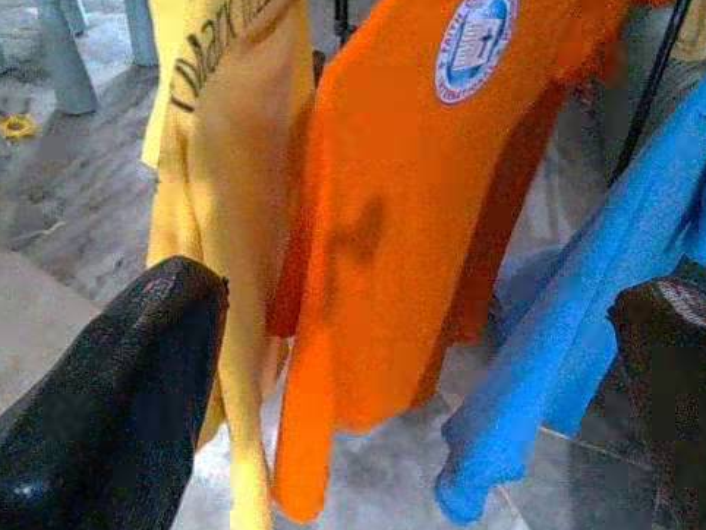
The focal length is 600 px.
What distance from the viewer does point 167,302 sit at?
8.2cm

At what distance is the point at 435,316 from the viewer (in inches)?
22.33

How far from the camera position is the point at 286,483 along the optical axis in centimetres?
52.1

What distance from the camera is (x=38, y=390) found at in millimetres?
65

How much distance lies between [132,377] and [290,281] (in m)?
0.320

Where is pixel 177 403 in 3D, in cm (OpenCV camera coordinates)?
(-2.4, 1.9, 8.1)

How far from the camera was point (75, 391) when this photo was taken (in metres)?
0.065

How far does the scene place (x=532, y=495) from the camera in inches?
32.82

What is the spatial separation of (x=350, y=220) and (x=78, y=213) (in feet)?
2.897

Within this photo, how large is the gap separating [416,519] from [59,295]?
0.661 m

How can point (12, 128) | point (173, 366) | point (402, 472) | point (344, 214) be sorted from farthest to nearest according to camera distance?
1. point (12, 128)
2. point (402, 472)
3. point (344, 214)
4. point (173, 366)

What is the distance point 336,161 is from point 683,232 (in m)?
0.241

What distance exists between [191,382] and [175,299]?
0.51 inches

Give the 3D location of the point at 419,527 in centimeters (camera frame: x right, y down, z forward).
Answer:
(9.0, 35.3, 78.8)

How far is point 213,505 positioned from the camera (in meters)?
0.780

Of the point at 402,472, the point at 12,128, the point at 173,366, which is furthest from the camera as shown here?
the point at 12,128

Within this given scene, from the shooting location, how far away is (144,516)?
0.071 m

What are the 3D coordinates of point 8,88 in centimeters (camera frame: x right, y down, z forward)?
(-75.6, -38.7, 132.5)

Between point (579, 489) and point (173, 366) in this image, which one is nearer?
point (173, 366)

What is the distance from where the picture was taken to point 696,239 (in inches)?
15.62

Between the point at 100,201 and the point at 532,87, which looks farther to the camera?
the point at 100,201

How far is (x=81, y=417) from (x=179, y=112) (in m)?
0.213

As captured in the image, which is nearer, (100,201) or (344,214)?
(344,214)
